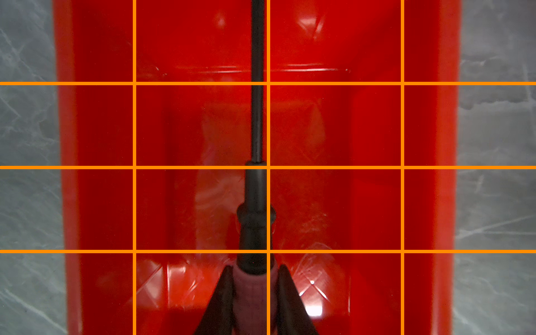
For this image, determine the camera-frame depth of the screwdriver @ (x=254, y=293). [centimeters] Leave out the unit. 7.2
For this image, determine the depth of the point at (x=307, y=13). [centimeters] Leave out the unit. 7.8
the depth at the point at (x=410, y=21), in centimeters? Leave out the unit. 6.6
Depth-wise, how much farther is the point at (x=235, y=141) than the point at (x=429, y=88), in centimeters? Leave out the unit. 6.1
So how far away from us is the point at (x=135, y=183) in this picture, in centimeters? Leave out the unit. 9.6
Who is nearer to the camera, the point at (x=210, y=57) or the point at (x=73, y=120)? point at (x=73, y=120)
